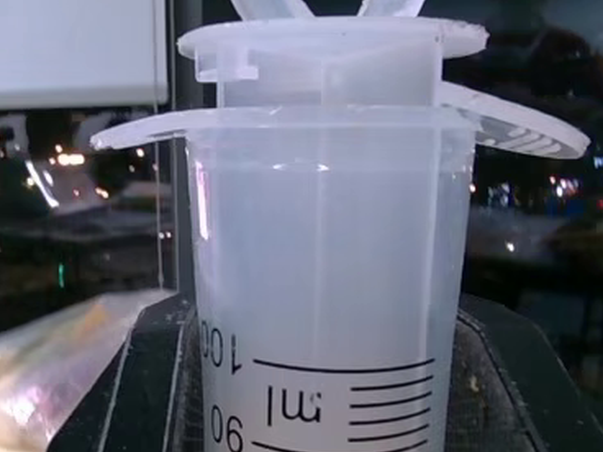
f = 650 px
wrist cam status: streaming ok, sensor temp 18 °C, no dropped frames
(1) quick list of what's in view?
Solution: large plastic syringe, dark gripper parts, shiny clear plastic at lower left, white panel at upper left, dark background with lights
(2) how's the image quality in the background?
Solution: dark and blurry, with small bright lights
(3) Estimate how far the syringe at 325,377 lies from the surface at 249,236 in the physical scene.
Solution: The estimated distance from the syringe at 325,377 to the surface at 249,236 is 0.018 meters.
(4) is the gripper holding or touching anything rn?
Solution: It looks like the dark jaws at the bottom are around a translucent plastic piece with black markings.
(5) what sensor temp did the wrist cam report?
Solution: 18 °C
